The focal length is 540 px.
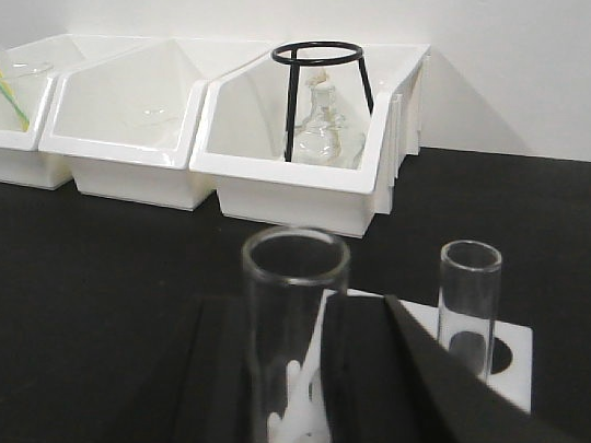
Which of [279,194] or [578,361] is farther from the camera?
[279,194]

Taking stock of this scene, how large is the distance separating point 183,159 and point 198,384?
1.201ft

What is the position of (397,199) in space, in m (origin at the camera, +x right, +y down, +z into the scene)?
(0.093, -0.020, 0.492)

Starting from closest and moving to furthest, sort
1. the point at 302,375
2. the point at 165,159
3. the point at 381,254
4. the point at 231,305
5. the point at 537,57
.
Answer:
the point at 302,375 < the point at 231,305 < the point at 381,254 < the point at 165,159 < the point at 537,57

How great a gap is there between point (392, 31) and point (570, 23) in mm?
164

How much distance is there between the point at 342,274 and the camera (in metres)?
0.10

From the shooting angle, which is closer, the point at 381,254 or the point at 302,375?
the point at 302,375

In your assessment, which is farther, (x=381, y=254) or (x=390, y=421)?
(x=381, y=254)

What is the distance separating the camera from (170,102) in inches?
25.25

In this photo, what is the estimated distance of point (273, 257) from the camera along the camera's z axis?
0.10m

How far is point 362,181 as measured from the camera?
15.29 inches

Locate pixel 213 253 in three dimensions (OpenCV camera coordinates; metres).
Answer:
(-0.064, 0.025, 0.424)

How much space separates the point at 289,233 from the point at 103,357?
0.844 feet

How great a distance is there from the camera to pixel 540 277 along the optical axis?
385 mm

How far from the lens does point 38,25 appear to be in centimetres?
71.6

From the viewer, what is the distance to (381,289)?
37.7 centimetres

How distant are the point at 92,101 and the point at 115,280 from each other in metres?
0.22

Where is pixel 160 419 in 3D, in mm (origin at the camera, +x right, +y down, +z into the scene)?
(-19, 28, 78)

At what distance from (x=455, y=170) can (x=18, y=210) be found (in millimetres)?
421

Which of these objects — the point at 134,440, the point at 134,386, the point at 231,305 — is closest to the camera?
the point at 134,440

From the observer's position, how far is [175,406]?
8.2cm

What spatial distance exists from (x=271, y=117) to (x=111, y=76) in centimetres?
17.0

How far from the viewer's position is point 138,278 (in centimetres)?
39.9
